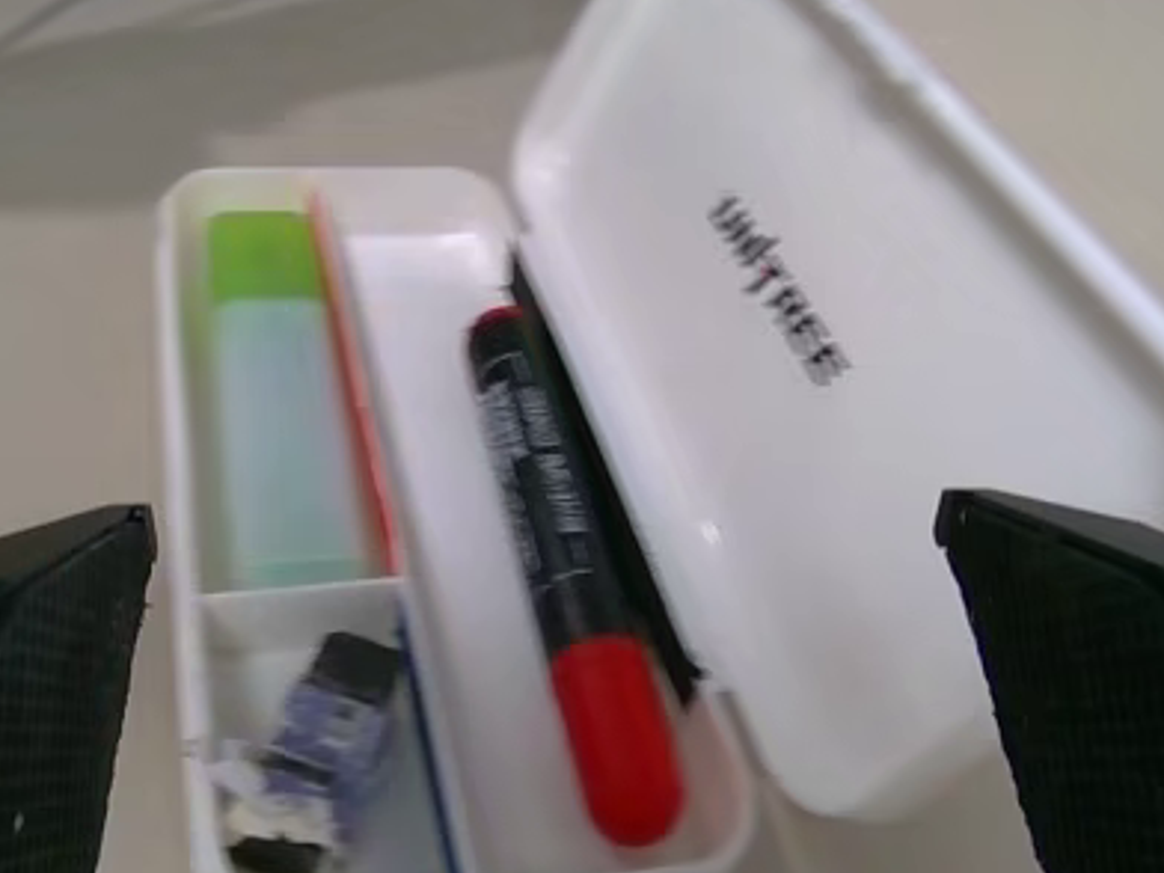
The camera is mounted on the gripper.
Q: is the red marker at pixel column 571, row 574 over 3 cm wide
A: Nope
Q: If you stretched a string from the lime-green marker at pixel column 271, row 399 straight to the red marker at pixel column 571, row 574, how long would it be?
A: 7.2 cm
